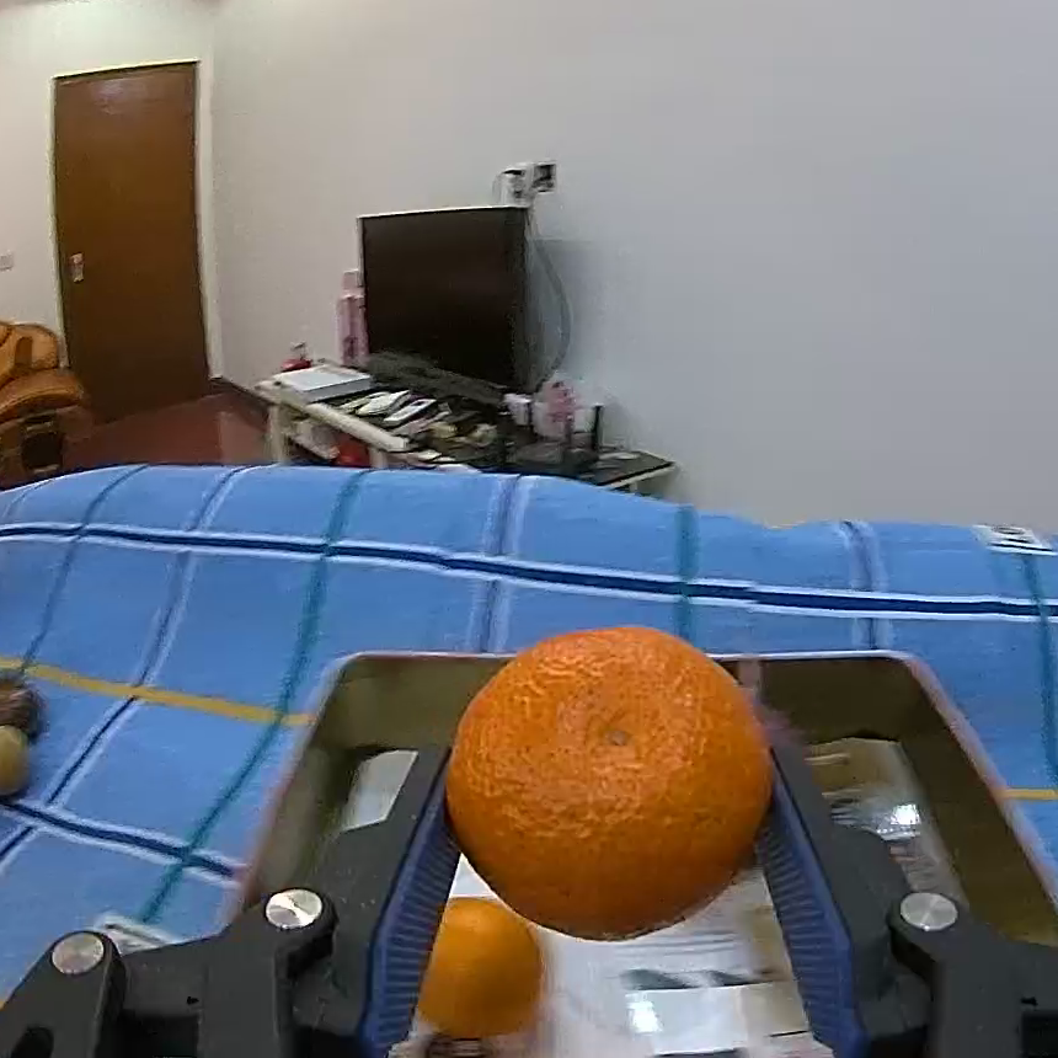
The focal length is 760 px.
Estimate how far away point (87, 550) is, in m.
0.328
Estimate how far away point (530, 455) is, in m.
1.517
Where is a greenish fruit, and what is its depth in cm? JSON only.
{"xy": [4, 746], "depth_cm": 22.0}
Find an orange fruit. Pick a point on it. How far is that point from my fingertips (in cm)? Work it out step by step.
Where the fingertips would meet: pixel (610, 778), depth ≈ 12.9 cm
Orange fruit: pixel (612, 774), depth ≈ 9.4 cm
Ahead = object depth − fingertip depth = 9.4 − 12.9 = -3.5 cm
Right of the fingertips ≈ 0.0 cm
Down from the fingertips ≈ -1.0 cm
Distance = √(ahead² + right² + down²) = √((-3.5)² + 0.0² + (-1.0)²) = 3.6 cm
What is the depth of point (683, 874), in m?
0.092
